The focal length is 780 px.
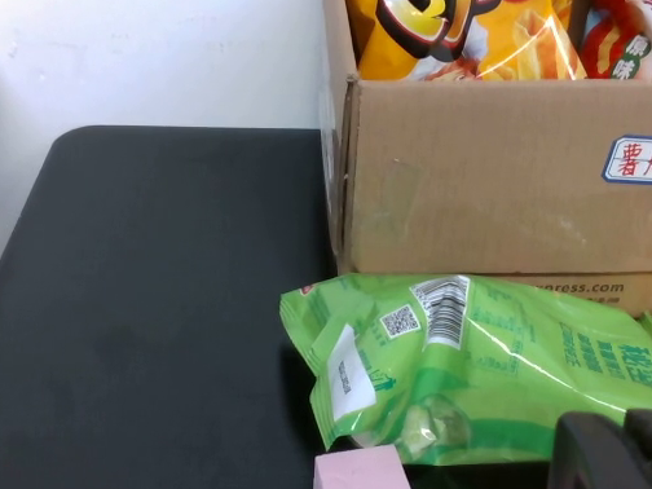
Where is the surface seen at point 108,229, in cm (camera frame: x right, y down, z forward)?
(-14.5, -1.0, 51.9)

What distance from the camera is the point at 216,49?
60.1 centimetres

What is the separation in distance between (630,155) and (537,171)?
4.4 centimetres

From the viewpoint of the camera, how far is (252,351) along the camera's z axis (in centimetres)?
43.5

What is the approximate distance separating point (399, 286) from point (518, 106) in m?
0.103

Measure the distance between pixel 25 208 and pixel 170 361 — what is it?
0.186m

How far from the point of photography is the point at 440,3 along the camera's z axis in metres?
0.470

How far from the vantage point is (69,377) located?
16.31 inches

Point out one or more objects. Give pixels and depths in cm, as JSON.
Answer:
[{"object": "green packet", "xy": [483, 369], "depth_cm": 35.1}]

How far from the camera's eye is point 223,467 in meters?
0.373

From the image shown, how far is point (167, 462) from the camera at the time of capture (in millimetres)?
374

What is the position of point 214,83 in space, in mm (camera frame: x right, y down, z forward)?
(-88, -127, 618)

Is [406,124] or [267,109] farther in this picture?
[267,109]

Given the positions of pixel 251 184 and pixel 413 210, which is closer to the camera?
pixel 413 210

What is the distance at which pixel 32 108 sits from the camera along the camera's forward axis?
0.629 meters

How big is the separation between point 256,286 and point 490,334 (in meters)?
0.172

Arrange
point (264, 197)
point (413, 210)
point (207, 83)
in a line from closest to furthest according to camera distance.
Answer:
point (413, 210) → point (264, 197) → point (207, 83)

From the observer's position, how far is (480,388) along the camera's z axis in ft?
1.150
